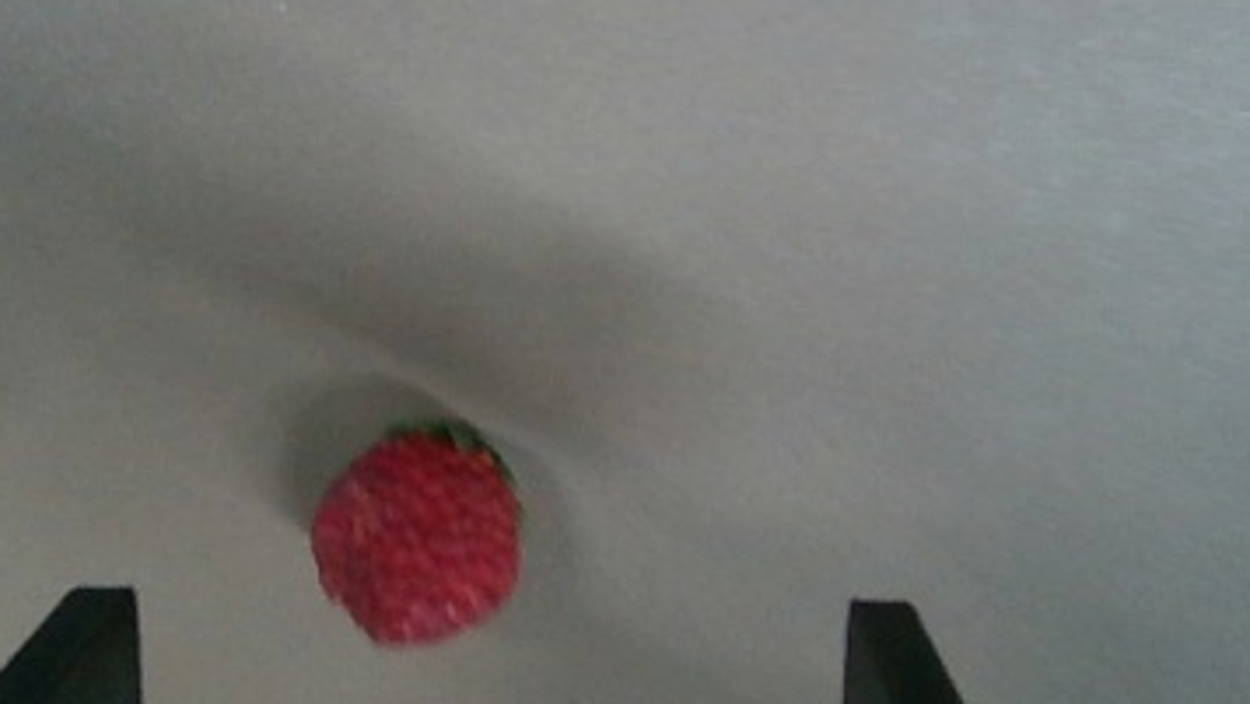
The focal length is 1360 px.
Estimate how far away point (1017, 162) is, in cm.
20.3
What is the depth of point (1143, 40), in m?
0.199
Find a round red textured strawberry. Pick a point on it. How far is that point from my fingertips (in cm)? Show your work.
Where the fingertips would meet: pixel (493, 689), depth ≈ 16.4 cm
Round red textured strawberry: pixel (414, 530), depth ≈ 19.1 cm
Forward = object depth - fingertip depth = 19.1 - 16.4 = 2.7 cm
Right of the fingertips ≈ -1.3 cm
Down from the fingertips ≈ -1.2 cm
Straight-line distance = √(forward² + right² + down²) = √(2.7² + (-1.3)² + (-1.2)²) = 3.2 cm
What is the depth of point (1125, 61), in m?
0.200
